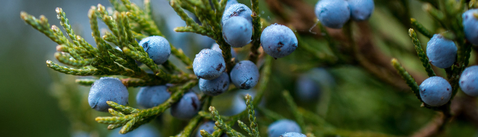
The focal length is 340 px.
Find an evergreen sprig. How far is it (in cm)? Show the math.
Location: (138, 113)
Endpoints: (99, 122), (197, 82)
Apparent size = sqrt((197 - 99)**2 + (122 - 82)**2) = 106 px
Actual size ~ 1.7 cm
Distance = focal length * actual size / apparent size = 340 * 1.7 / 106 = 5.5 cm
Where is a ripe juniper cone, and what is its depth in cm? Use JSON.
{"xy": [107, 93], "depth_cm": 5.3}
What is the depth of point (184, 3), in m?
0.05
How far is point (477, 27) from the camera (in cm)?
4.4
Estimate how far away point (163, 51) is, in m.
0.06
